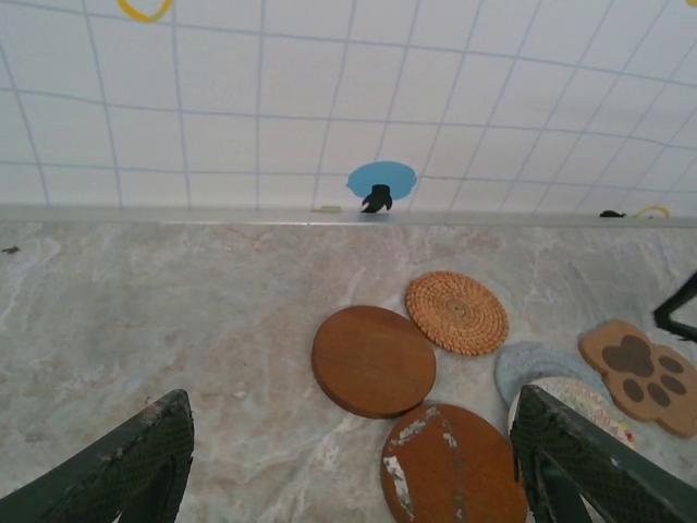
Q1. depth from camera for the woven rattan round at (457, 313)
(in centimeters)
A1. Looks like 43.5 cm.

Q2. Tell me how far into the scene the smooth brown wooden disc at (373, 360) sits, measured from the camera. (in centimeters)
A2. 37.0 cm.

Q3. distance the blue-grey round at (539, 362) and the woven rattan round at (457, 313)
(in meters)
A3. approx 0.089 m

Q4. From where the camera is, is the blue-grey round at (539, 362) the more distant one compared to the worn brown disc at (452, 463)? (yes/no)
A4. Yes

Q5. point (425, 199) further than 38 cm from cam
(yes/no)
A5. Yes

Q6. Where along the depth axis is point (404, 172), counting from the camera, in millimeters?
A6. Estimated at 538 mm.

